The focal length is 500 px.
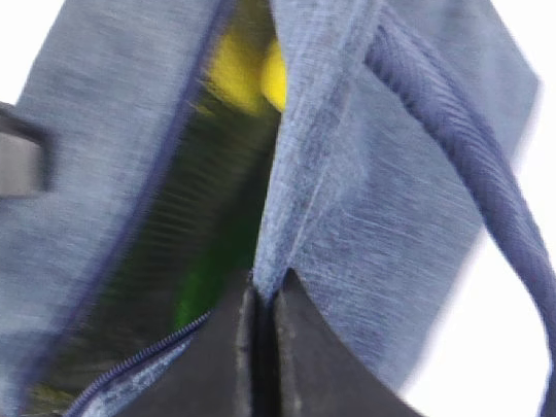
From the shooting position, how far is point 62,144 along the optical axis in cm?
15.7

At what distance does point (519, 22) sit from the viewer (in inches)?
10.15

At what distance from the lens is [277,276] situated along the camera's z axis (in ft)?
0.360

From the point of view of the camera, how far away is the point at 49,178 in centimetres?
16.1

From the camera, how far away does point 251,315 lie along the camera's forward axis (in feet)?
0.319

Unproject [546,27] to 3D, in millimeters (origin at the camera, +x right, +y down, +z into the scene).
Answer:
(131, -88, 249)

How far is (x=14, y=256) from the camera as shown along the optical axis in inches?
6.52

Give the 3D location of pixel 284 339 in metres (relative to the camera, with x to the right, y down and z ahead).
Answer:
(0.001, 0.022, 0.087)

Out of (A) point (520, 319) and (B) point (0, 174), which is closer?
(B) point (0, 174)

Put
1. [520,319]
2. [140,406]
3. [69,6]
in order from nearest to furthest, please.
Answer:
[140,406]
[69,6]
[520,319]

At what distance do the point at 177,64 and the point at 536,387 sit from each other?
0.203 metres

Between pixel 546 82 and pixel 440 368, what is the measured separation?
14.6cm

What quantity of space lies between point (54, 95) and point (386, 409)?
133mm

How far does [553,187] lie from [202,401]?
0.217 m

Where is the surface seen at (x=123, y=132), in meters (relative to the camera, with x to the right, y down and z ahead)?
(-0.048, -0.024, 0.156)

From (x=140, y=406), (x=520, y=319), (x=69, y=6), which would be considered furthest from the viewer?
(x=520, y=319)

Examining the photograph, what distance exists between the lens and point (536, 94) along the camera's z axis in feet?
0.796

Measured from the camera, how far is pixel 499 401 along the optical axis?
0.775ft

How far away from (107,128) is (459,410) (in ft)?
0.672

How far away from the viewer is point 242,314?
94 millimetres

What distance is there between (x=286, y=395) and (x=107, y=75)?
116mm

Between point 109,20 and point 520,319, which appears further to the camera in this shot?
point 520,319

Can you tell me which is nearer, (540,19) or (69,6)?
(69,6)
